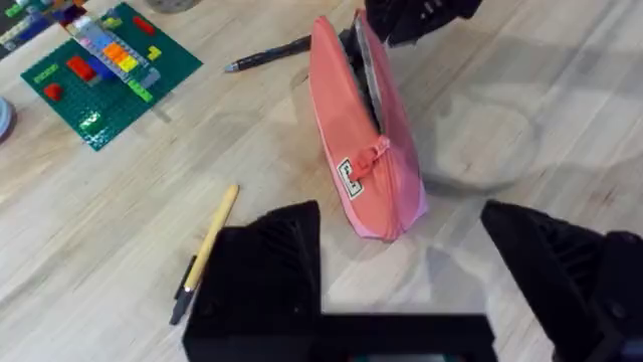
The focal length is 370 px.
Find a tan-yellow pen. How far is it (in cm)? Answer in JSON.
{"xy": [222, 212], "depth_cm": 37.2}
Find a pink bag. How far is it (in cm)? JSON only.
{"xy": [367, 141], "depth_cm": 30.5}
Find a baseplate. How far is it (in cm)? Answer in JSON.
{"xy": [105, 102], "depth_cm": 43.0}
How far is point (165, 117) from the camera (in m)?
0.425
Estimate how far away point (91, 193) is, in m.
0.392
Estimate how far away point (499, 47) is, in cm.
44.8
